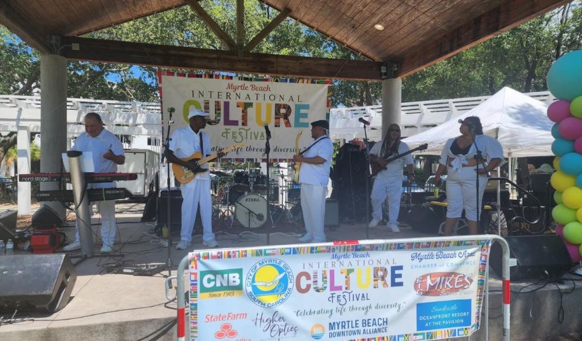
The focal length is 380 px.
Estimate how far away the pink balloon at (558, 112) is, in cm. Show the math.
Endpoints: (546, 114), (570, 114)
Real size ≈ 29.2 cm
Apparent size = 570 - 546 = 24 px
Distance = focal length · real size / apparent size = 380 · 29.2 / 24 = 462.3 cm
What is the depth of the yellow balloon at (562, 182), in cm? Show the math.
Endpoints: (550, 180), (575, 180)
Real size ≈ 30.5 cm
Apparent size = 575 - 550 = 25 px
Distance = focal length · real size / apparent size = 380 · 30.5 / 25 = 463.6 cm
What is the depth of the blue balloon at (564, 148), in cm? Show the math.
Endpoints: (551, 147), (574, 147)
Real size ≈ 27.4 cm
Apparent size = 574 - 551 = 23 px
Distance = focal length · real size / apparent size = 380 · 27.4 / 23 = 452.7 cm
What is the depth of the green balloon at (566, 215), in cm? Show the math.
Endpoints: (551, 214), (576, 214)
Real size ≈ 29.1 cm
Apparent size = 576 - 551 = 25 px
Distance = focal length · real size / apparent size = 380 · 29.1 / 25 = 442.3 cm
